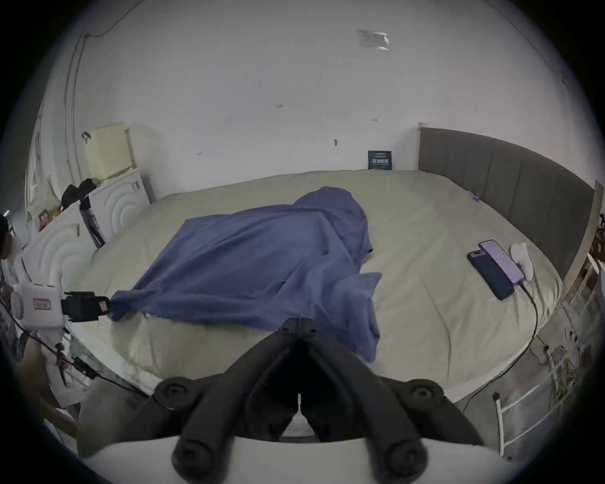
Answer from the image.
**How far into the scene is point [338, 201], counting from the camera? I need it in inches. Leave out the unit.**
21.5

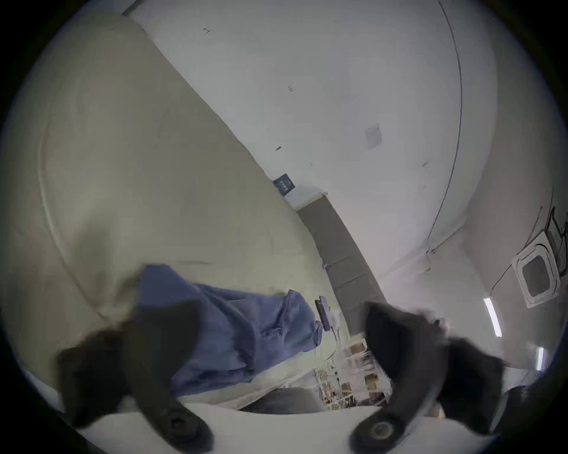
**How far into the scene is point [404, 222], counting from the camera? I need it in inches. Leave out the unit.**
96.0

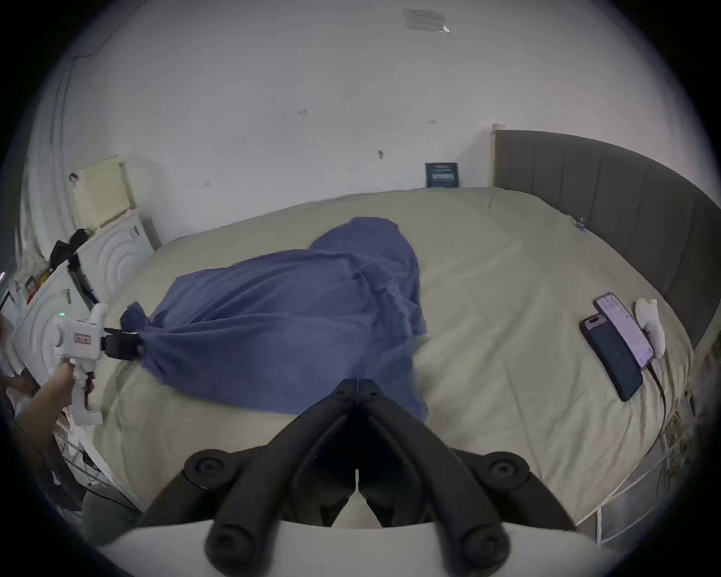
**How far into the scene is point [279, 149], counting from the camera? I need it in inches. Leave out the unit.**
33.9

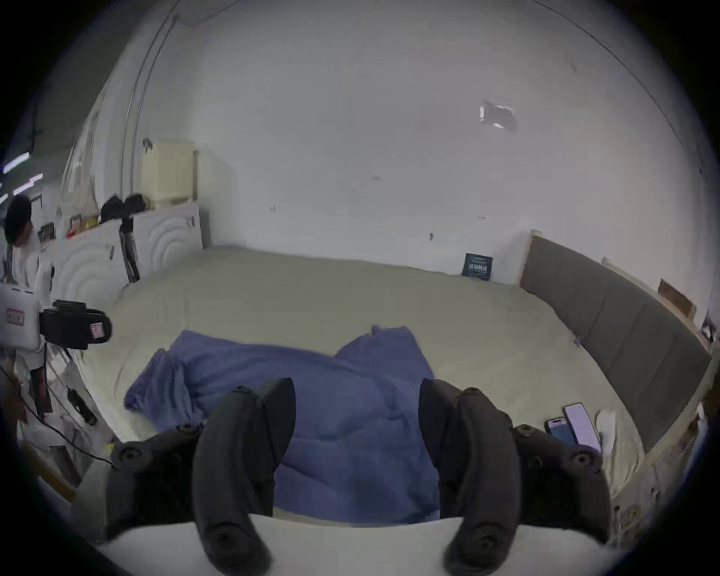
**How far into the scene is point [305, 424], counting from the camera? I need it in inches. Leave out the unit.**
11.5

